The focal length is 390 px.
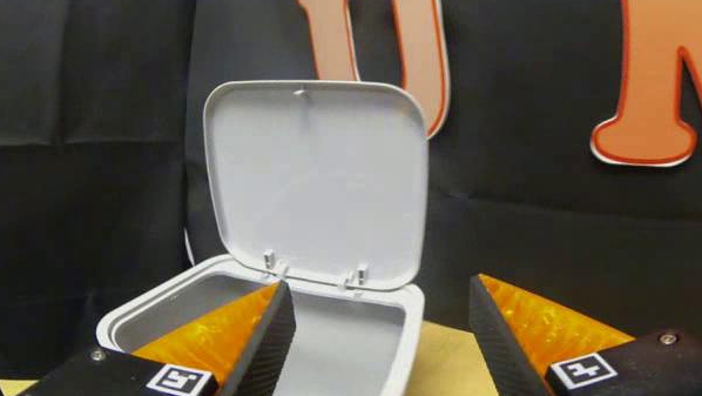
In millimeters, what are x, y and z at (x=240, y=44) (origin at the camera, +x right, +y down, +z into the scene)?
(-214, -317, 626)

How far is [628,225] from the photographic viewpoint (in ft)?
1.091

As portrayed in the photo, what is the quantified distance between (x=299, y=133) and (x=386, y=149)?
0.230ft

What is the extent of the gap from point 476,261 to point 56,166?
71.6 cm

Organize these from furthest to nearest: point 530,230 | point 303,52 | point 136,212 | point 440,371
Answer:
1. point 136,212
2. point 303,52
3. point 440,371
4. point 530,230

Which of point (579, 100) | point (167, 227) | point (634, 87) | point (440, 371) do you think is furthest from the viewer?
point (167, 227)

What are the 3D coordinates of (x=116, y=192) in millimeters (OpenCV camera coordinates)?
(-454, 13, 634)

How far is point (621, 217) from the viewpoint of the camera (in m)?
0.336

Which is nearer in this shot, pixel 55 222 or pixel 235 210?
pixel 235 210

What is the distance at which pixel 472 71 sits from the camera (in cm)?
39.0

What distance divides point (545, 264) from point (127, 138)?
740 mm

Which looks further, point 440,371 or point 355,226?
point 440,371

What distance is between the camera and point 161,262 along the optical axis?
29.53 inches

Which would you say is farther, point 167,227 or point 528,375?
point 167,227

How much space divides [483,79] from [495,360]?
0.362 m

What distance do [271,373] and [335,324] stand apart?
0.233 m

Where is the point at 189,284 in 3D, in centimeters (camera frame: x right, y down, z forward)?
(-13.2, 8.8, 28.7)

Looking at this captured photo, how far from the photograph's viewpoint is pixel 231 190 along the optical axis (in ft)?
1.060

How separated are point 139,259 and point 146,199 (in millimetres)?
148

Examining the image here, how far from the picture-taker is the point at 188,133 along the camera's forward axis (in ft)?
2.503

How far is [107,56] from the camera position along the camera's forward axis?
21.63 inches

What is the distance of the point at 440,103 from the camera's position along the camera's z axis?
1.401 ft

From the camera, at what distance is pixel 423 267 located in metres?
0.547
